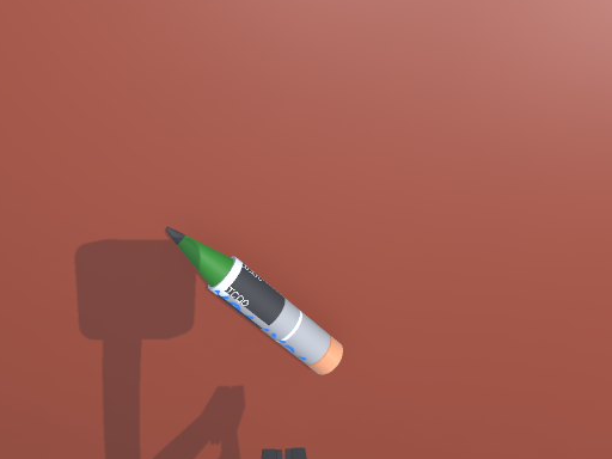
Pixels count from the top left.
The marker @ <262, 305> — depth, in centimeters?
19.7cm
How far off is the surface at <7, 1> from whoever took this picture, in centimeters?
15.9cm
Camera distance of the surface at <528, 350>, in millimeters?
245mm
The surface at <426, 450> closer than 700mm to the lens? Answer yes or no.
yes
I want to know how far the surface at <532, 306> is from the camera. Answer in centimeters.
23.4cm
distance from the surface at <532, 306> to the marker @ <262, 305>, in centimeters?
13.5cm
